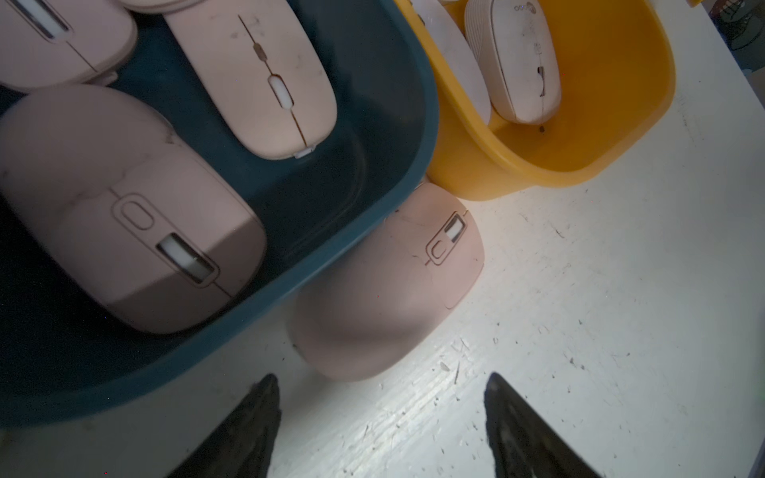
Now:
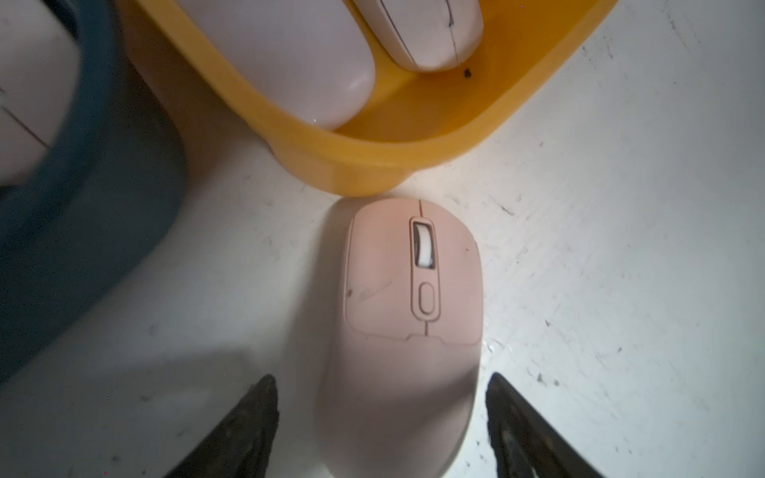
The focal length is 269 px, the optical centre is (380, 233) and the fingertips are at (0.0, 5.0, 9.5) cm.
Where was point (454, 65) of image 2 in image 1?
[539, 122]
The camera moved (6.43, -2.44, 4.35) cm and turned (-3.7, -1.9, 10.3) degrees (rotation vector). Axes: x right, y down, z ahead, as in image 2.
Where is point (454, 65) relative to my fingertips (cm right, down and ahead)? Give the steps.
In image 1: (539, 122)
Lens distortion: small
With the camera's turn undone = (539, 122) rotated by (3.7, 1.9, -10.3) degrees = (531, 69)
Parallax in x = 531 − 454 = 77 px
Pixels from centre = 531 − 380 = 151 px
Depth = (focal length × move right − pixels from centre × move ahead) ÷ parallax = (269 × 6.43 − 151 × 4.35) ÷ 77 = (1729.67 − 656.85) ÷ 77 = 1072.82 ÷ 77 = 13.9 cm
Right of the camera ≈ 3.9 cm
Down from the camera ≈ -8.2 cm
From the fingertips = (right, down, depth) − fingertips = (3.9, -8.2, 13.9) − (0.0, 5.0, 9.5) = (3.9, -13.2, 4.4) cm
If I closed now, would that point be between the fingertips? no
